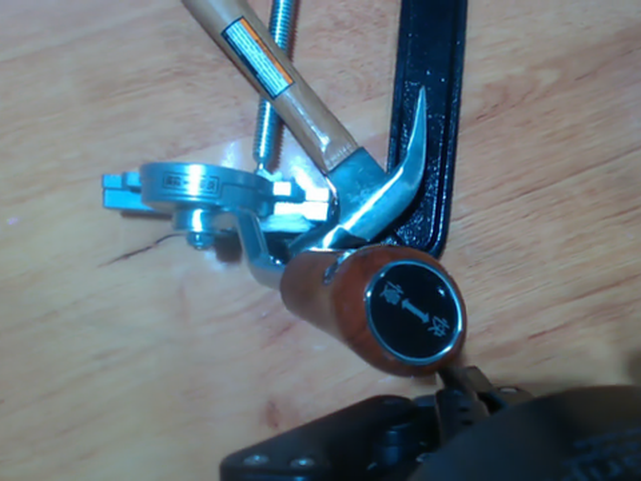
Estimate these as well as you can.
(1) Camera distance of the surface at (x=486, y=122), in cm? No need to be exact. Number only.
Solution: 42
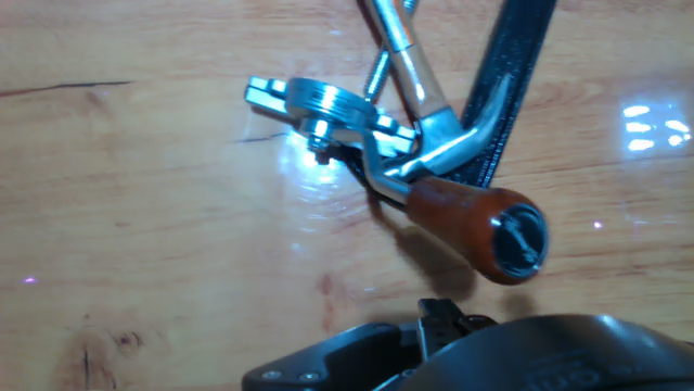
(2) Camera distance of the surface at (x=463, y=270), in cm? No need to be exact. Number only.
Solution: 45
